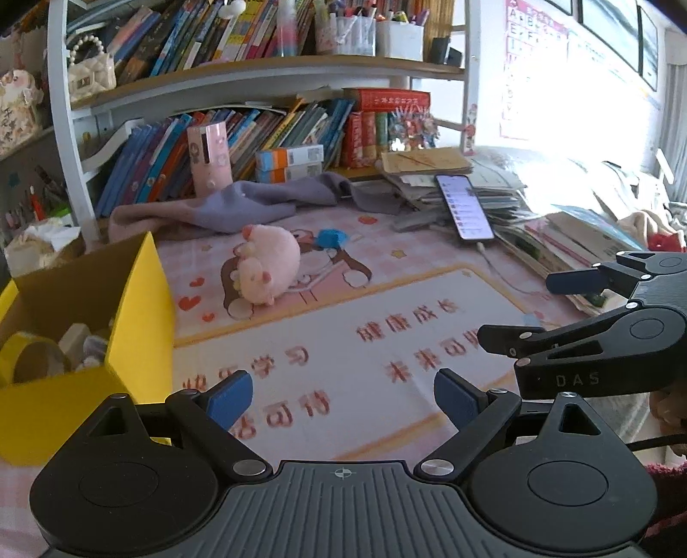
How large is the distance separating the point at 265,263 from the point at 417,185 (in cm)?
34.3

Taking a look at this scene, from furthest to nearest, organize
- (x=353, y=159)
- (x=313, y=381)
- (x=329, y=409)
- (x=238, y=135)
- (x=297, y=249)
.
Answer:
1. (x=353, y=159)
2. (x=238, y=135)
3. (x=297, y=249)
4. (x=313, y=381)
5. (x=329, y=409)

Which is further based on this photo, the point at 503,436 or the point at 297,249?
the point at 297,249

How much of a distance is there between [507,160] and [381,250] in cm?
80.0

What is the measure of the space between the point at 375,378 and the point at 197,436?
0.25m

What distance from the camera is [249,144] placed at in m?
0.65

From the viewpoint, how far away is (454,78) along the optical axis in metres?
0.66

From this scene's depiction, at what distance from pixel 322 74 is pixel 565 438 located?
2.997 ft

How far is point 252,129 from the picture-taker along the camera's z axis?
24.94 inches

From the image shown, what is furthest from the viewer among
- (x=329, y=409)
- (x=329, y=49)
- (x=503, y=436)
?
(x=329, y=49)

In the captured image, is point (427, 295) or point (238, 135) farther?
point (238, 135)

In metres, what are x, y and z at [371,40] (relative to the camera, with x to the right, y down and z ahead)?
(0.054, -0.545, 0.518)

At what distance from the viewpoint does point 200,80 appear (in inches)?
20.57

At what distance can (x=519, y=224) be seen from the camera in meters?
0.52

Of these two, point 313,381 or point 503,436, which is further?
point 313,381

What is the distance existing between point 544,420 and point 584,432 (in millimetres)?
14

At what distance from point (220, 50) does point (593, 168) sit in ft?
5.55

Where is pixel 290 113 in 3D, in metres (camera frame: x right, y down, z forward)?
(-0.123, -0.412, 0.629)

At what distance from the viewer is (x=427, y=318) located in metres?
0.38

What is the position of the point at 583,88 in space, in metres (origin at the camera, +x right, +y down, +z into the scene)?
(1.256, -1.101, 1.061)

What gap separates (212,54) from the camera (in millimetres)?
493

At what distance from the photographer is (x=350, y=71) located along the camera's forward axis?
0.61 metres

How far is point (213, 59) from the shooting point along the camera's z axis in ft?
1.64
